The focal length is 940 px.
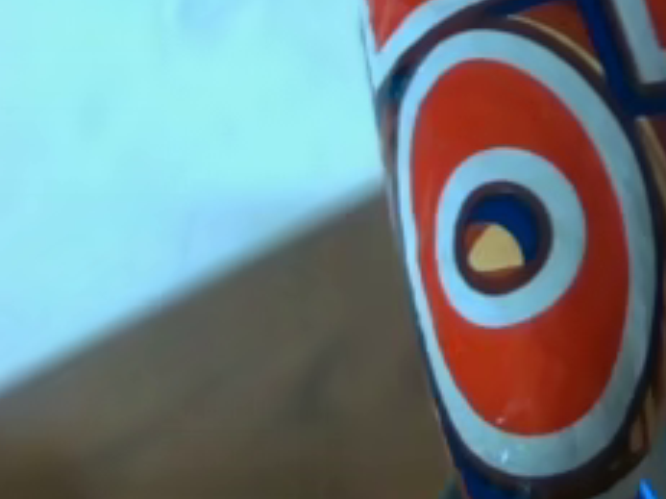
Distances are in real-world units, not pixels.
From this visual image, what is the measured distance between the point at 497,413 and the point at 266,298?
0.476 meters

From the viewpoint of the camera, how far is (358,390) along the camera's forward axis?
1.499 ft

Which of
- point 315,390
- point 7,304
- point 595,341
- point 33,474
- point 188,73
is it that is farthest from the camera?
point 33,474

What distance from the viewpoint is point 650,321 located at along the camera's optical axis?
0.209ft

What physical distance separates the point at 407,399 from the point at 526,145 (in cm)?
37.3

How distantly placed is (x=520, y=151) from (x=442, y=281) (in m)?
0.011

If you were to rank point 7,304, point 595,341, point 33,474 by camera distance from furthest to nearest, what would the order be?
point 33,474, point 7,304, point 595,341

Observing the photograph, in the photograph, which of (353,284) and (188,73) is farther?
(353,284)

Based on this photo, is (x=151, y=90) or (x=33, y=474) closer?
(x=151, y=90)

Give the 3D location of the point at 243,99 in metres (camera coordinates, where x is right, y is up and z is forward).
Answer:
(-0.034, 0.061, 0.392)

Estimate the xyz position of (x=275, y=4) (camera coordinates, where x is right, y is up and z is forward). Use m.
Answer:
(-0.019, 0.087, 0.336)

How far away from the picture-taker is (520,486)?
66 mm

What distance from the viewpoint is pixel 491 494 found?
68 mm

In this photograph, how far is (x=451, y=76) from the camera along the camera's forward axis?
6.8 centimetres

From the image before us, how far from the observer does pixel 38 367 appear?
2.339 feet

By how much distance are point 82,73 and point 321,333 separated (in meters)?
0.181

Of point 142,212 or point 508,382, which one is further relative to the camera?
point 142,212

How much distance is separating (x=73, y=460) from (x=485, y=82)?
62.4 centimetres

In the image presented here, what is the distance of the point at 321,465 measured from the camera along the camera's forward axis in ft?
1.520

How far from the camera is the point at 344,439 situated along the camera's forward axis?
0.455m

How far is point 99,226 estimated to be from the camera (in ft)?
1.643

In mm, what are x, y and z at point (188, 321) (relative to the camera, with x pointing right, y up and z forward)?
(-82, -42, 594)

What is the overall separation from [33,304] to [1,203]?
0.136 meters
